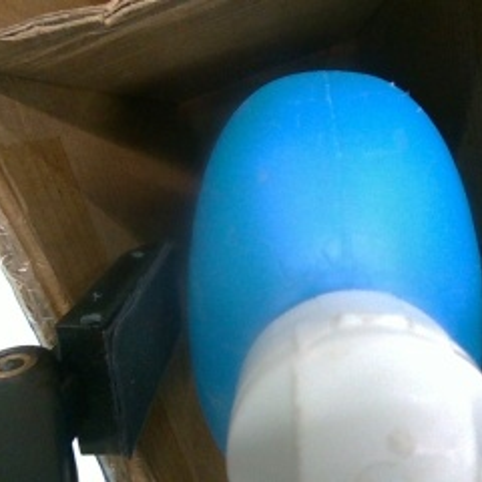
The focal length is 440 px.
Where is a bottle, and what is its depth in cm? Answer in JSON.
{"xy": [340, 217], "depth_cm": 7.3}
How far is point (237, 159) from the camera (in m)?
0.08
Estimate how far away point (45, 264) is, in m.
0.08
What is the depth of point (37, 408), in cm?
5.6
